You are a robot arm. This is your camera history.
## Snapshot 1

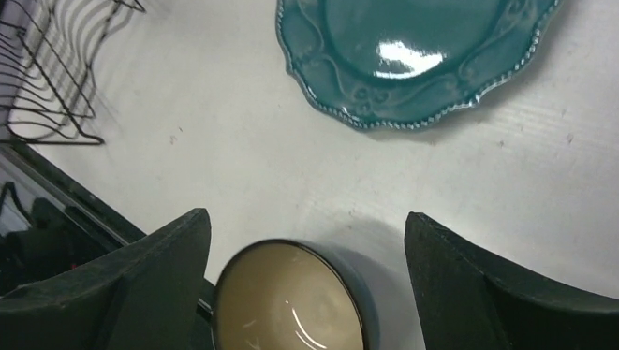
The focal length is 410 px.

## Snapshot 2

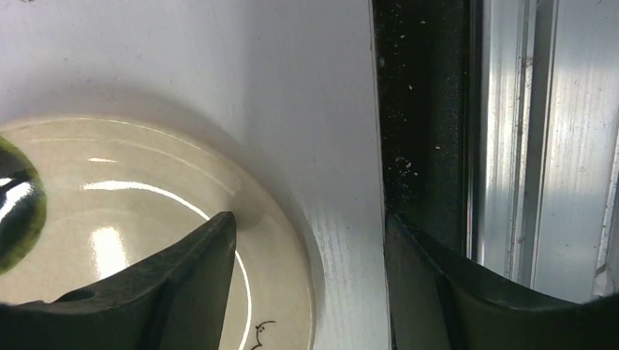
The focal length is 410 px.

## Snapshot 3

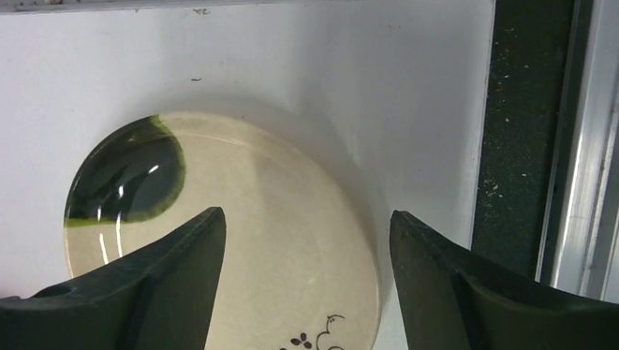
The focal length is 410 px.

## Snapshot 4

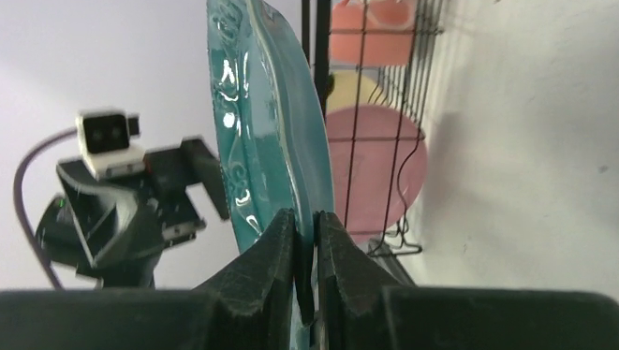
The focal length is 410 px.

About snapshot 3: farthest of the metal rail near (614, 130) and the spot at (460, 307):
The metal rail near (614, 130)
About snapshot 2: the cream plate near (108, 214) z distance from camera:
5.9 inches
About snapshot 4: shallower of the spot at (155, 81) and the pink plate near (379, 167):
The pink plate near (379, 167)
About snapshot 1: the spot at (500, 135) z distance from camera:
10.1 inches
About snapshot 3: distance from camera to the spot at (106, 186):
7.5 inches
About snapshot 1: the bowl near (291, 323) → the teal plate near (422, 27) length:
9.5 inches
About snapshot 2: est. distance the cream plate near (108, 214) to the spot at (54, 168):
0.9 inches
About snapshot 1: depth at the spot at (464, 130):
10.5 inches
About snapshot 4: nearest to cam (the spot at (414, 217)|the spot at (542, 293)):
The spot at (542, 293)
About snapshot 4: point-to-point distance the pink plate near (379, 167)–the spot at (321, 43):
6.6 inches
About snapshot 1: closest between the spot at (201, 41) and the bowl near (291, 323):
The bowl near (291, 323)
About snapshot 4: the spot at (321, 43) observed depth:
15.0 inches
